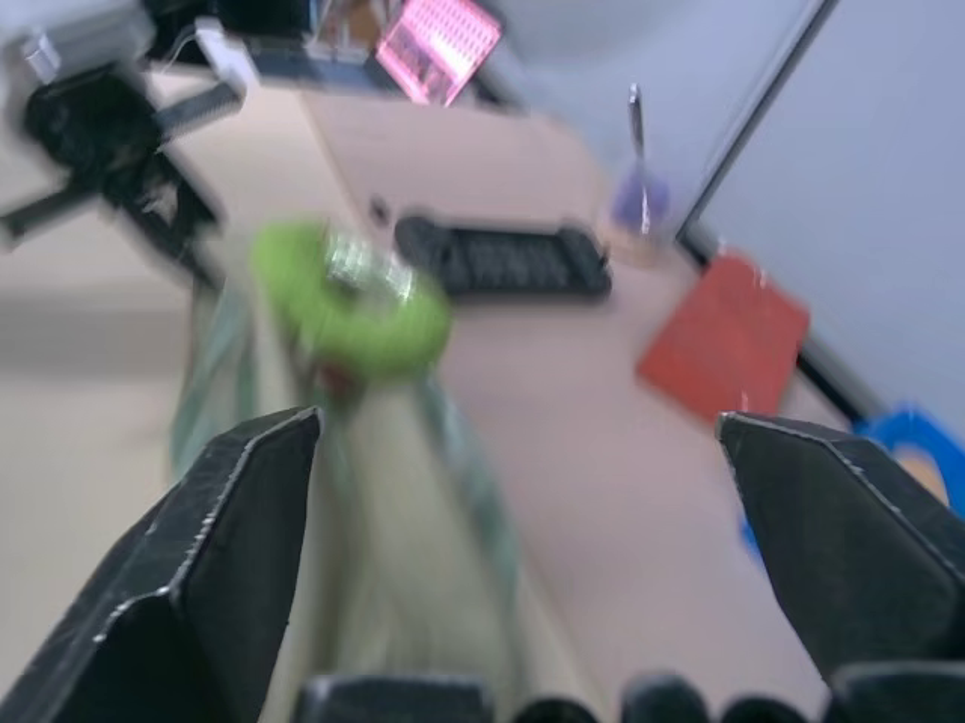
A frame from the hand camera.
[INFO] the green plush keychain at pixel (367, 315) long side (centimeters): 8.0
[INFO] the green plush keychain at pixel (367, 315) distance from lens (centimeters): 21.4
